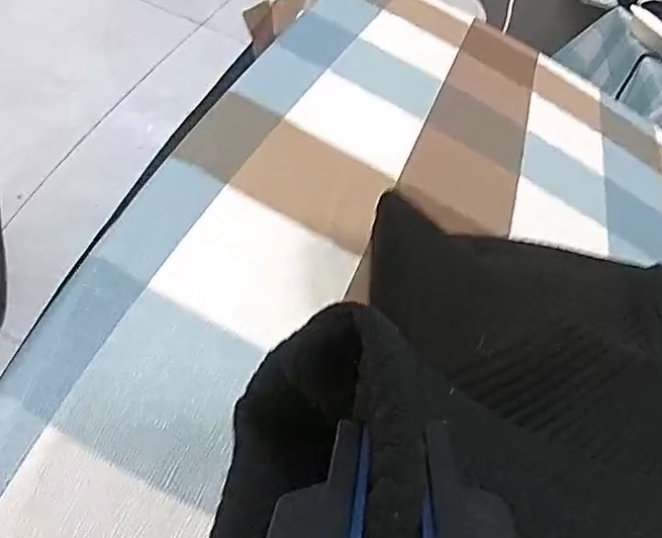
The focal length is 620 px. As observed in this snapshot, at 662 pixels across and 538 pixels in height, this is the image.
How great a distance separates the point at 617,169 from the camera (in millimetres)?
422

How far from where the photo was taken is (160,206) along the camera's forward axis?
24.8cm

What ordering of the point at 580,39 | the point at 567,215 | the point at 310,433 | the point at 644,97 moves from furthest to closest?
1. the point at 580,39
2. the point at 644,97
3. the point at 567,215
4. the point at 310,433

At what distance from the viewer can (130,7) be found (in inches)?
47.48

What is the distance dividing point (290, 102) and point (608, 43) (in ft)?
3.65

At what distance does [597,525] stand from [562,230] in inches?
7.41

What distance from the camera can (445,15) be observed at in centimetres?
48.8

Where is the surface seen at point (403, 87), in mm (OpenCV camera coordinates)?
(44, -114, 380)

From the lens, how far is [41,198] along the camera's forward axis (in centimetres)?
82.4

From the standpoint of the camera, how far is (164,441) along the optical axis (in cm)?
18.7

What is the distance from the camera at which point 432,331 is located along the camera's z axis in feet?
0.76

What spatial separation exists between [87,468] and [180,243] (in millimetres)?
98

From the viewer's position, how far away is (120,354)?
20.1 centimetres

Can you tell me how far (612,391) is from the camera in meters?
0.25

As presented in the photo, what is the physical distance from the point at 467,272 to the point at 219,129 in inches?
5.31

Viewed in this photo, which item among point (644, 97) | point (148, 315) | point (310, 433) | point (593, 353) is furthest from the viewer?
point (644, 97)

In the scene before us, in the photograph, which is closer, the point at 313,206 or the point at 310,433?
the point at 310,433

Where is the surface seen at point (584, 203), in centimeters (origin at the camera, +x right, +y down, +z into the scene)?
(15.9, -4.2, 37.1)

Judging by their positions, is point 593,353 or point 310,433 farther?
point 593,353

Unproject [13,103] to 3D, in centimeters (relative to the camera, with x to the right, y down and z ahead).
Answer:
(-52.9, -27.1, 91.4)

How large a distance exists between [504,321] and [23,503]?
0.19 meters

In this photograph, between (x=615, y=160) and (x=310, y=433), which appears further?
(x=615, y=160)

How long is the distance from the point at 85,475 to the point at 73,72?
1.01 metres
